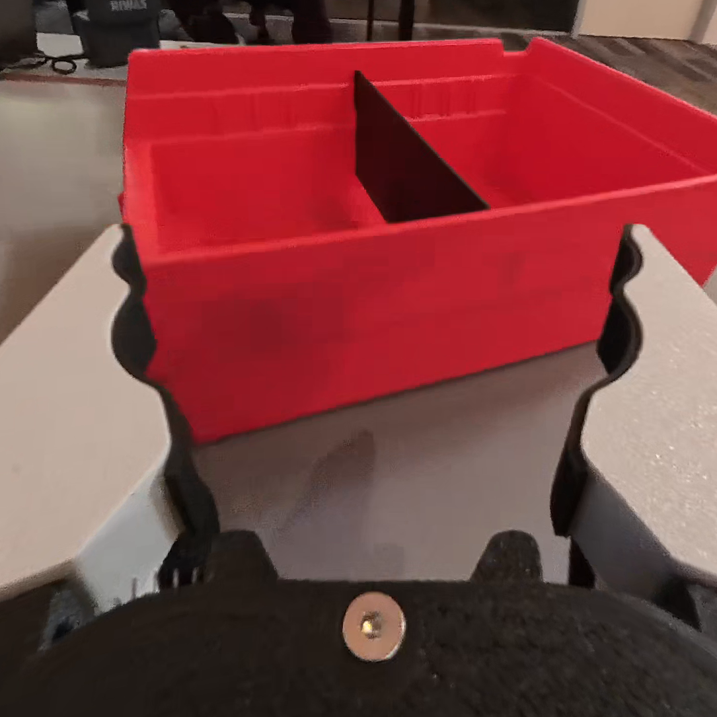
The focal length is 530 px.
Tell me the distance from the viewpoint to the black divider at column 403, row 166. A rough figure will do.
28 centimeters
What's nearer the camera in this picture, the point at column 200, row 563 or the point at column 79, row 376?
the point at column 79, row 376
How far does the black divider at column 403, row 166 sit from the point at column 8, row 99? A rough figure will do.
42 centimeters
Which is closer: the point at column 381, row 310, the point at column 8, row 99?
the point at column 381, row 310
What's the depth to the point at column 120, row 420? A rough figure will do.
8 centimeters
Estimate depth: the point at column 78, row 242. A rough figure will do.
32 centimeters
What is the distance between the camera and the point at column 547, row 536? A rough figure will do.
21 centimeters
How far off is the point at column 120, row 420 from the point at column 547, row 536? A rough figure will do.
17 centimeters
